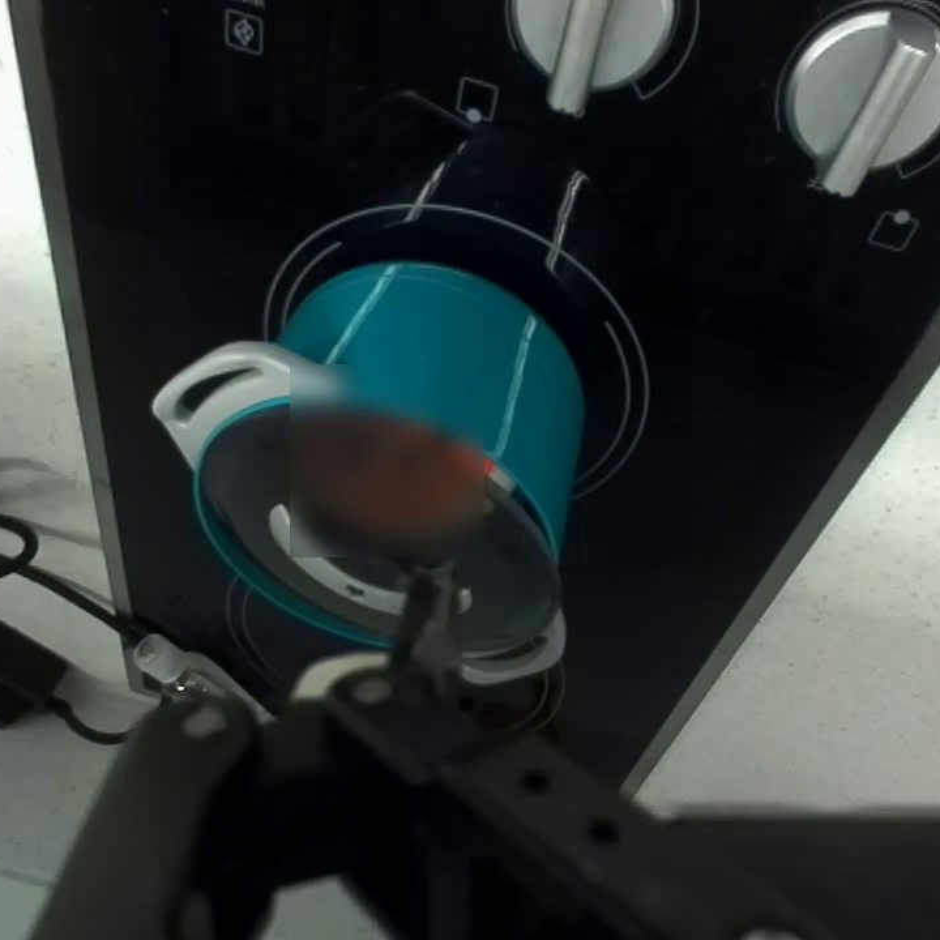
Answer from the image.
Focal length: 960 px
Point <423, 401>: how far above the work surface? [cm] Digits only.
7.9

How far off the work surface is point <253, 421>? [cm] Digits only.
8.5

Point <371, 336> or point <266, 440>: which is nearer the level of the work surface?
point <371, 336>

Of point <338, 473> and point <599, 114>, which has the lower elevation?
point <599, 114>

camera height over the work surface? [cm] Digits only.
25.9

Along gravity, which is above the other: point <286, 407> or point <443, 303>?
point <286, 407>

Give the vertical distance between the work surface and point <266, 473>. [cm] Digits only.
8.6

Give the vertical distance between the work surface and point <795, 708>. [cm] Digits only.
0.0

